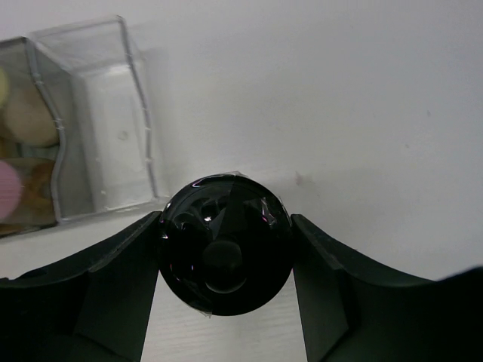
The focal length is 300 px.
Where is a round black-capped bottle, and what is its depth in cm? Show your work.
Location: (227, 248)
Edge pixels: (226, 174), (226, 314)
Size in the image = 314 - 174 = 140 px
Real size: about 6.1 cm
Distance = focal length * real size / size in the image = 300 * 6.1 / 140 = 13.1 cm
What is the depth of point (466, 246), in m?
0.277
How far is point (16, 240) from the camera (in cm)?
29.6
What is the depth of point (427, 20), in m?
0.292
